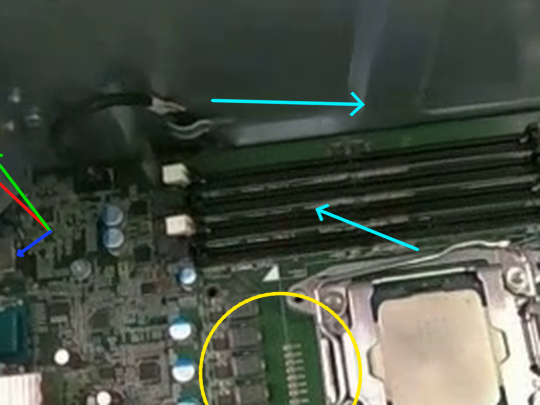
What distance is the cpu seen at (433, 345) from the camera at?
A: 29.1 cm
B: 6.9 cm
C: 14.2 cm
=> A
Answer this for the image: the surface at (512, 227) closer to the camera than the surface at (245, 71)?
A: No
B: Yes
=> A
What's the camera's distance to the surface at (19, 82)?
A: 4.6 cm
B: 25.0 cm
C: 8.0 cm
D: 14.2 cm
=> B
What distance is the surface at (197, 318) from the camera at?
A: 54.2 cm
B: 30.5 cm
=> B
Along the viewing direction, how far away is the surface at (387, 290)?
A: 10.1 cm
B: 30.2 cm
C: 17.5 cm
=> B
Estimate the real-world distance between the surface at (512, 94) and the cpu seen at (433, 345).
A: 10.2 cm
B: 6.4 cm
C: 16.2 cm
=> A
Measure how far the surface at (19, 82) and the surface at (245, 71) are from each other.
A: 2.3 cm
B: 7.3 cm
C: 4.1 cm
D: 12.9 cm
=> B
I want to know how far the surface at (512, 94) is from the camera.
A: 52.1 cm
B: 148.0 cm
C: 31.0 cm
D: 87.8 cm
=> C
